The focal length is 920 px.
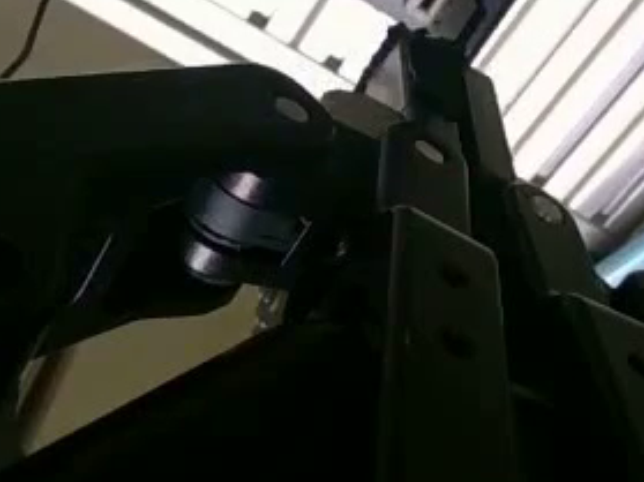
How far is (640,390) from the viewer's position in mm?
86

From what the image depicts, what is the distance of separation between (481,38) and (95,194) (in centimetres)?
8.7

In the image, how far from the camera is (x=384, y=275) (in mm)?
90

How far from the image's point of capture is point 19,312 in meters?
0.072

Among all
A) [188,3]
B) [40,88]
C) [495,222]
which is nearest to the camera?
[40,88]

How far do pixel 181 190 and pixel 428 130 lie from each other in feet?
0.138

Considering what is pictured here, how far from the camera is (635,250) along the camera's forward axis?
42.2 centimetres

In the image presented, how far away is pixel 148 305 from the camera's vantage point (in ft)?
0.339

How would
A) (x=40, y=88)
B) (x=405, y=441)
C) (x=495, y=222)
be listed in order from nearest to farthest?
(x=405, y=441)
(x=40, y=88)
(x=495, y=222)

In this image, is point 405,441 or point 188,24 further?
point 188,24

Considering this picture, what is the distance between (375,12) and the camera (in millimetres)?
406

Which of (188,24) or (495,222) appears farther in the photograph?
(188,24)

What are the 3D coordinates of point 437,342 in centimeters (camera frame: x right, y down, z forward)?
(1.0, 0.9, 8.1)

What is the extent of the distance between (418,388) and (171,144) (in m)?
0.038

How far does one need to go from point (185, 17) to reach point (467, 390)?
0.366m

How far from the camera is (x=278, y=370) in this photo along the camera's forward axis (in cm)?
8.4

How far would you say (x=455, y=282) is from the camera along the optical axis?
0.093 m

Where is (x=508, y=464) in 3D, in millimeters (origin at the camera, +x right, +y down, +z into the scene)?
(15, 17, 73)

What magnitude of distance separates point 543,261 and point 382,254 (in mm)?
26

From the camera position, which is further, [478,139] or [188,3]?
[188,3]

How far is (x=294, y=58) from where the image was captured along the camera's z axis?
42.3 centimetres

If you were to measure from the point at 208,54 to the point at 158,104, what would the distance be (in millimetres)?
336

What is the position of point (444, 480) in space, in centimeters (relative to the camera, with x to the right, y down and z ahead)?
(0.9, 1.7, 6.8)
